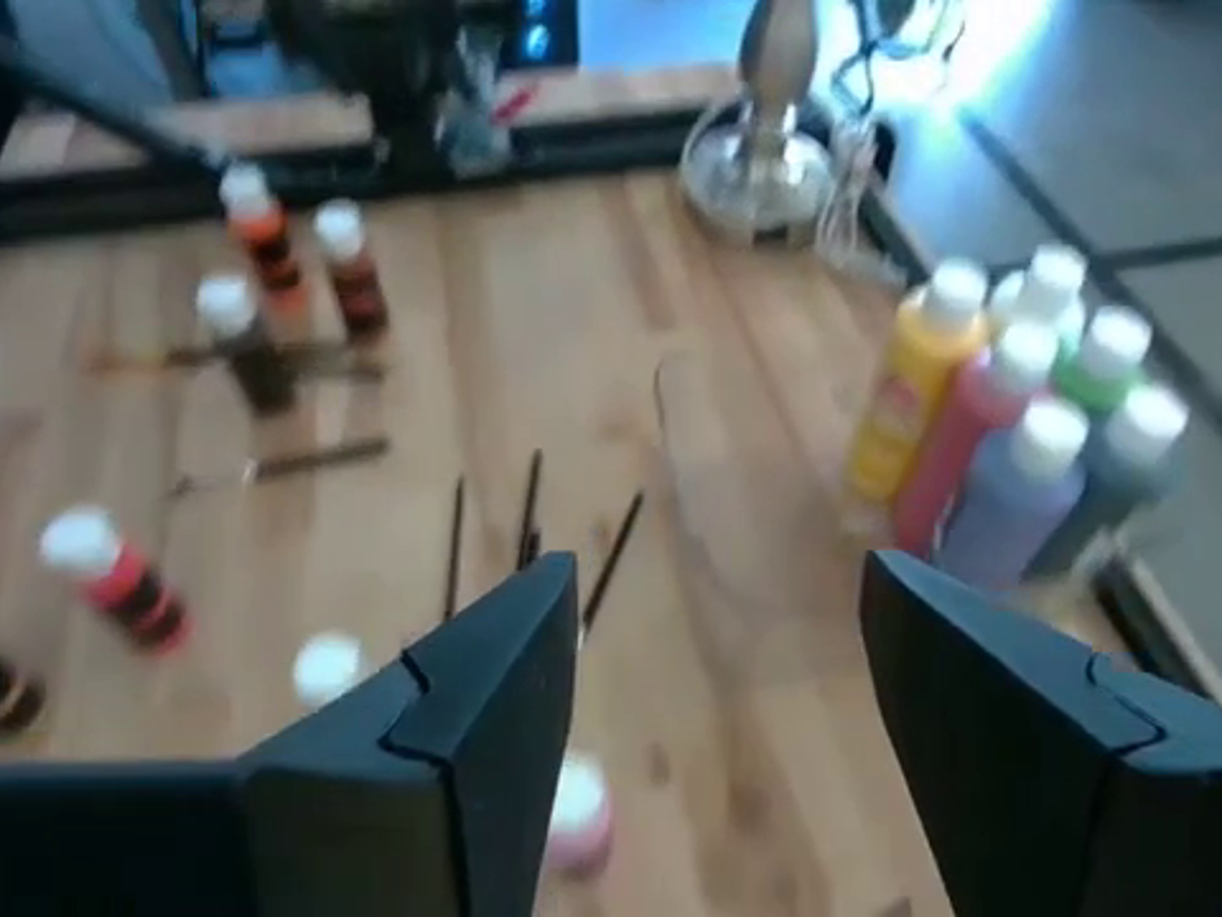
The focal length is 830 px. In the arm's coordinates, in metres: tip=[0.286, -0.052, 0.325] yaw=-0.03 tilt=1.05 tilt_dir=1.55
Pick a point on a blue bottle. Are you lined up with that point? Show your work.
Blue bottle: pixel (1024, 482)
Going straight down, the gripper lands: below the image
Gap right in the image ≈ 0.149 m
Gap up in the image ≈ 0.170 m
Image right, in the arm's axes = (cos(yaw), sin(yaw)) = (cos(-0.03), sin(-0.03)) = (1.000, -0.030)
Image up, in the arm's axes = (-sin(yaw), cos(yaw)) = (0.030, 1.000)
Move = gap right × image right + gap up × image up = 0.149 × (1.000, -0.030) + 0.170 × (0.030, 1.000) = (0.154, 0.166) m
Goal = tip + move = (0.286, -0.052) + (0.154, 0.166) = (0.440, 0.114) m
Distance to move = √(0.154² + 0.166²) = 0.226 m
Lined up (within 0.02 m)? 0.226 ≥ 0.02, so no
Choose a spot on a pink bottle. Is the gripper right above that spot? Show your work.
Pink bottle: pixel (1001, 380)
Going straight down, the gripper lands: below the image
Gap right in the image ≈ 0.149 m
Gap up in the image ≈ 0.224 m
Image right, in the arm's axes = (cos(yaw), sin(yaw)) = (cos(-0.03), sin(-0.03)) = (1.000, -0.030)
Image up, in the arm's axes = (-sin(yaw), cos(yaw)) = (0.030, 1.000)
Move = gap right × image right + gap up × image up = 0.149 × (1.000, -0.030) + 0.224 × (0.030, 1.000) = (0.156, 0.220) m
Goal = tip + move = (0.286, -0.052) + (0.156, 0.220) = (0.442, 0.168) m
Distance to move = √(0.156² + 0.220²) = 0.270 m
Lined up (within 0.02 m)? 0.270 ≥ 0.02, so no
